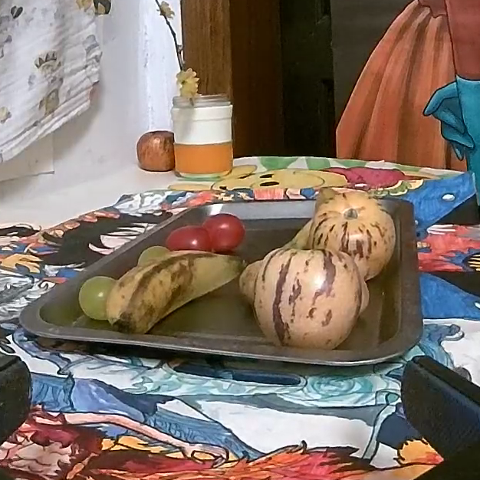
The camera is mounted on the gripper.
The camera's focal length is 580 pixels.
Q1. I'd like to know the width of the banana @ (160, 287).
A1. 0.029 m

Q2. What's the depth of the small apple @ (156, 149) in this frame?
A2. 0.815 m

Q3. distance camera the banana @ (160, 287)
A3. 0.296 m

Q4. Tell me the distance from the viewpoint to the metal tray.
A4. 0.311 m

